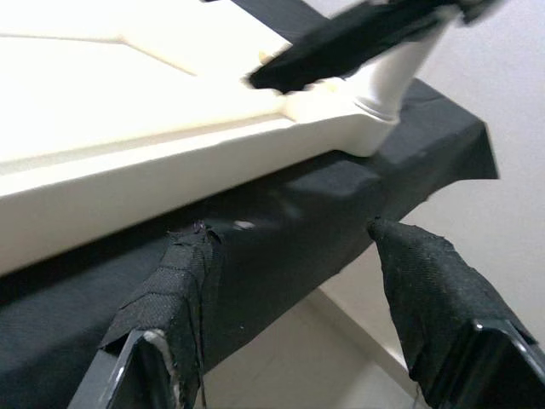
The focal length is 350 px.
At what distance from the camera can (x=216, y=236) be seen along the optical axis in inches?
3.95

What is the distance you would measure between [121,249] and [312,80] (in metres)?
0.12

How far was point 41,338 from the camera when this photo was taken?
11.3cm

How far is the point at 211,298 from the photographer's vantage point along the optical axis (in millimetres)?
90

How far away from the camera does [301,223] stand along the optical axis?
8.12 inches

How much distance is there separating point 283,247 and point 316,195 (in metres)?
0.05

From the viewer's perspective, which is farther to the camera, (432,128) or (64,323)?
(432,128)

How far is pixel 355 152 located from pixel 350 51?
0.14m

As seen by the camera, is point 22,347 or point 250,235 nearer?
point 22,347

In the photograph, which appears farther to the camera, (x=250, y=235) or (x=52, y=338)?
(x=250, y=235)

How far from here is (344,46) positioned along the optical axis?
157 mm

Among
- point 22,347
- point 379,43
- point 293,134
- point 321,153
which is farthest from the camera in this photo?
point 321,153

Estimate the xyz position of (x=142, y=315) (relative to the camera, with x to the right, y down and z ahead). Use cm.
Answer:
(-2.4, 2.1, 6.3)

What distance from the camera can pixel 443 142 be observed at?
1.321 ft

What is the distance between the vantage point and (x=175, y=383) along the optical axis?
6.7 cm

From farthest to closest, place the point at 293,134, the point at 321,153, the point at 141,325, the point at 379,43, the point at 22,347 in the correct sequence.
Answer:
the point at 321,153 → the point at 293,134 → the point at 379,43 → the point at 22,347 → the point at 141,325

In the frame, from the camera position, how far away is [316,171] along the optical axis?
0.827 ft

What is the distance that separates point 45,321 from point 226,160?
9.5 centimetres

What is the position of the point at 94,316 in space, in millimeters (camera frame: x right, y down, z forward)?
(-64, 41, 124)

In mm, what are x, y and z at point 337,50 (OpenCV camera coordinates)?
(30, -70, 158)

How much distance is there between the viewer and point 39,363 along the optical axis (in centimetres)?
11.0

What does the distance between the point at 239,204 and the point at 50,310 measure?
0.10 metres

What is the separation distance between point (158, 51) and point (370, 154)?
20.7cm
